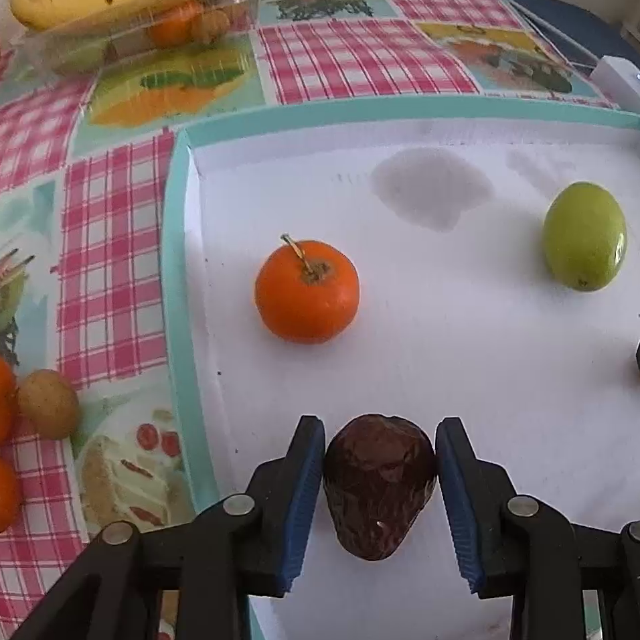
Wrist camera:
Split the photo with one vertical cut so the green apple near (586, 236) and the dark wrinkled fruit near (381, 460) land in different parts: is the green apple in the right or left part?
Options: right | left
right
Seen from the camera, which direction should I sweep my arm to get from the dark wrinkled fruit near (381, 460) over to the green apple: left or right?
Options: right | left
right
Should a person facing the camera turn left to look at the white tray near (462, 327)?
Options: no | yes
yes
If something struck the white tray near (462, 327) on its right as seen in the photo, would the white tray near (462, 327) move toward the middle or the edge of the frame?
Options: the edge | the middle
the middle
